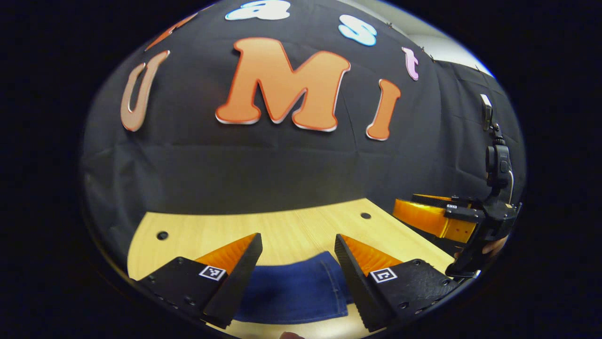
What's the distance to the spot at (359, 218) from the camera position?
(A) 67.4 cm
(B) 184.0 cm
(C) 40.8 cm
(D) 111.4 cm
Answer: (A)
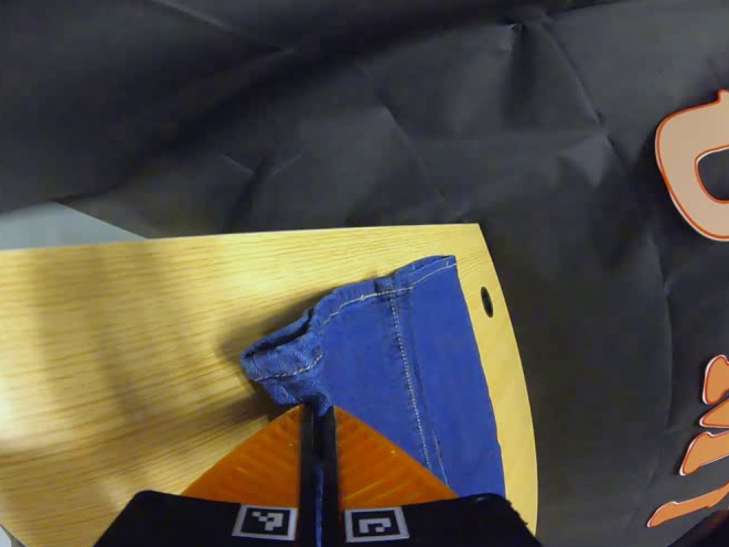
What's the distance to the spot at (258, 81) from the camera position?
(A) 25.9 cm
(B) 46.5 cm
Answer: (B)
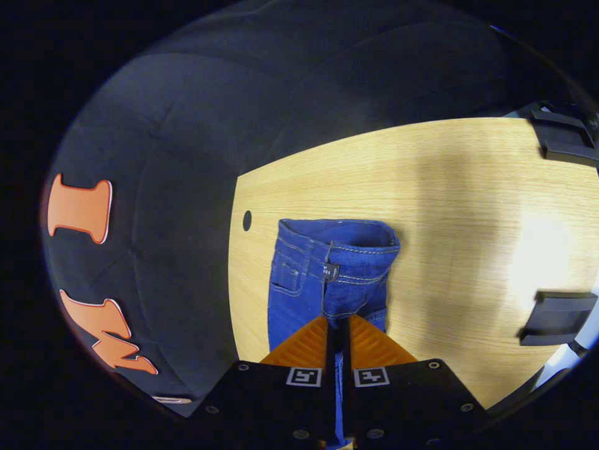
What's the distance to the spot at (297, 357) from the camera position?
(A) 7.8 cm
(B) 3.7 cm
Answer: (A)
